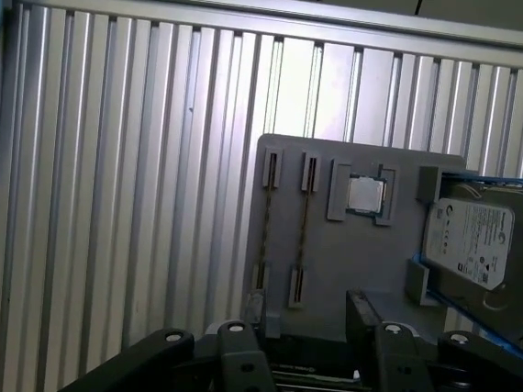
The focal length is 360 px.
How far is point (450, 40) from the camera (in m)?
0.354
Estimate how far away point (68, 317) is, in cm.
36.0
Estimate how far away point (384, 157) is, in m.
0.350
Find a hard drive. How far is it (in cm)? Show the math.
Position in the image: (495, 263)
Opposite edges: (489, 329), (504, 184)
Span in pixels = sqrt((504 - 489)**2 + (329 - 184)**2) = 146 px
Real span ~ 10.0 cm
Distance from the camera = focal length * real span / span in pixels = 360 * 10.0 / 146 = 24.7 cm
